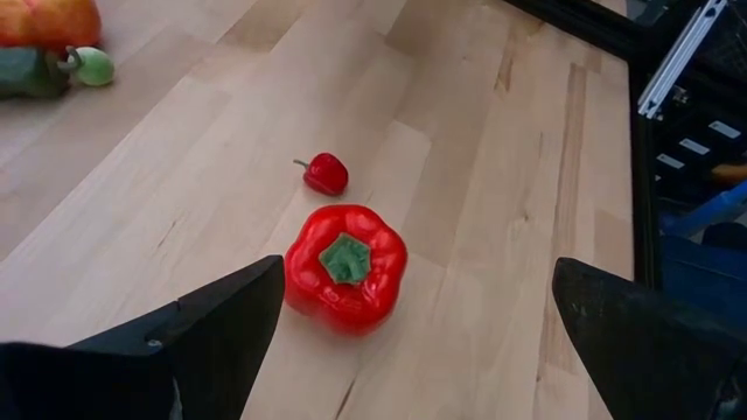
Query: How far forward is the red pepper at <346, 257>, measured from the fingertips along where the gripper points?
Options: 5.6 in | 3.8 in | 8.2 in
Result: 3.8 in
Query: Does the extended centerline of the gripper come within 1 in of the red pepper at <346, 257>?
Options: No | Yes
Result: No
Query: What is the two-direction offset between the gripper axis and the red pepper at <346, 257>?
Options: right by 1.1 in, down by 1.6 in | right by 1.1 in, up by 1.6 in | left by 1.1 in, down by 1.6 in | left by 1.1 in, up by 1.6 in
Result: left by 1.1 in, down by 1.6 in
